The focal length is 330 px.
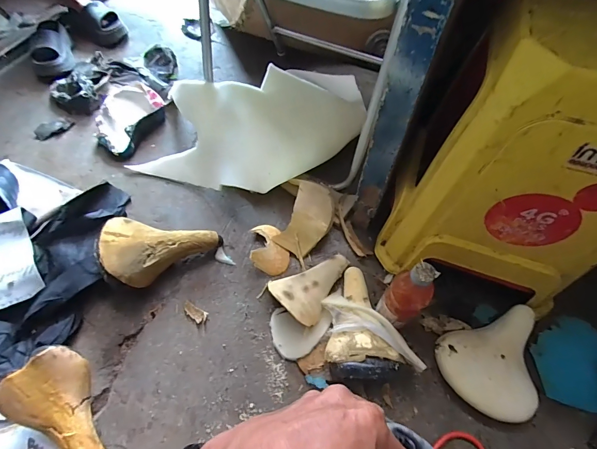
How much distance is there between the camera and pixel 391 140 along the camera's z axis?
560mm

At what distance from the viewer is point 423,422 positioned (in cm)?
59.5

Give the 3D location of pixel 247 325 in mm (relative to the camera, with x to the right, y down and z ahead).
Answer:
(-105, 206, 676)

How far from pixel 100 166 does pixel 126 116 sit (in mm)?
166

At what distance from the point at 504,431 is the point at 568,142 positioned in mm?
503

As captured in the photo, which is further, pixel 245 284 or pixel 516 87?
pixel 245 284

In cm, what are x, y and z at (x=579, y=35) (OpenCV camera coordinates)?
(31.5, -21.1, 37.1)

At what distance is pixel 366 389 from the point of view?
0.61 meters

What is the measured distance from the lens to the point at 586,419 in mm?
591

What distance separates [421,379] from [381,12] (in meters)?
0.66

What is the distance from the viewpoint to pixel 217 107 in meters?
0.76

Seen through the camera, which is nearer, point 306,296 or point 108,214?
point 306,296

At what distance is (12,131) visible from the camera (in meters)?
0.95

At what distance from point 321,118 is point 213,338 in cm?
54.2

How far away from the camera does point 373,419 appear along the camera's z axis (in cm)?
21.4

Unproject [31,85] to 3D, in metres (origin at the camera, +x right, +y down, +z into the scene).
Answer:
(-0.845, -0.439, 1.047)

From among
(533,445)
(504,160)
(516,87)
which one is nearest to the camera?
(516,87)

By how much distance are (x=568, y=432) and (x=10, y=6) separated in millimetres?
1870

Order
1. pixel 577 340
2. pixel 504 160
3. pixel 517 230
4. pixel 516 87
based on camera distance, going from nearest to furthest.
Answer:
pixel 516 87 < pixel 504 160 < pixel 517 230 < pixel 577 340

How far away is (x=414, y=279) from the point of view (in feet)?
1.61

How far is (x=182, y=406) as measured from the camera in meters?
0.60

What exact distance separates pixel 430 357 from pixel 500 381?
0.12 metres
